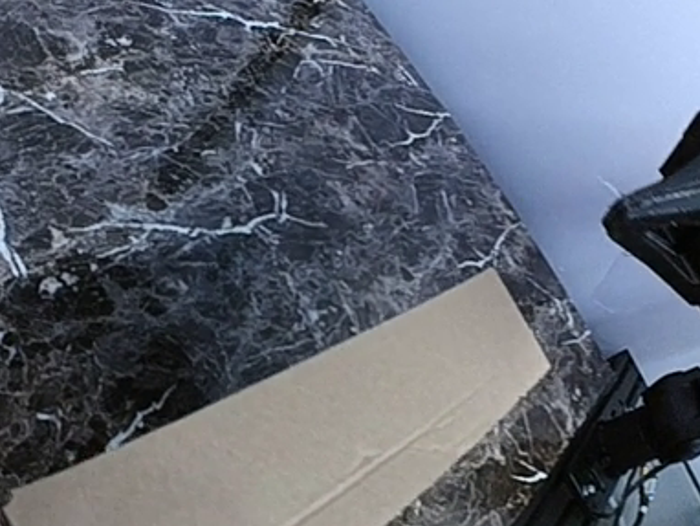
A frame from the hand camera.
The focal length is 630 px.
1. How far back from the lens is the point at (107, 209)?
40.6 cm
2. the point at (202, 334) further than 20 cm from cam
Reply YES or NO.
YES
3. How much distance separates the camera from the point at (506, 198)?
88.4 cm
